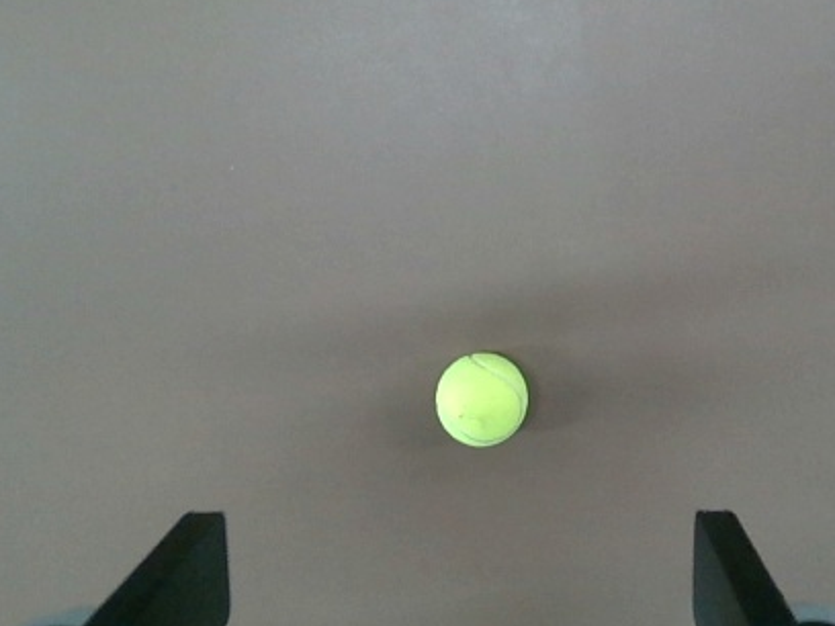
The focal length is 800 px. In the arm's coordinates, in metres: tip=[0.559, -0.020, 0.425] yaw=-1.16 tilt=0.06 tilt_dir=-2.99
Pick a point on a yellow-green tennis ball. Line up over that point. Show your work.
Yellow-green tennis ball: pixel (481, 401)
Where the gripper would land: (509, 230)
Offset right in the picture ≈ -0.020 m
Offset up in the picture ≈ -0.114 m
Picture right, in the arm's axes = (cos(yaw), sin(yaw)) = (cos(-1.16), sin(-1.16)) = (0.399, -0.917)
Picture up, in the arm's axes = (-sin(yaw), cos(yaw)) = (0.917, 0.399)
Move = offset right * picture right + offset up * picture up = -0.020 * (0.399, -0.917) + (-0.114) * (0.917, 0.399) = (-0.113, -0.027) m
New position = tip + move = (0.559, -0.020) + (-0.113, -0.027) = (0.446, -0.047) m
Length of the move = sqrt((-0.113)^2 + (-0.027)^2) = 0.116 m
Lined up already (within 0.02 m)? 0.116 >= 0.02, so no
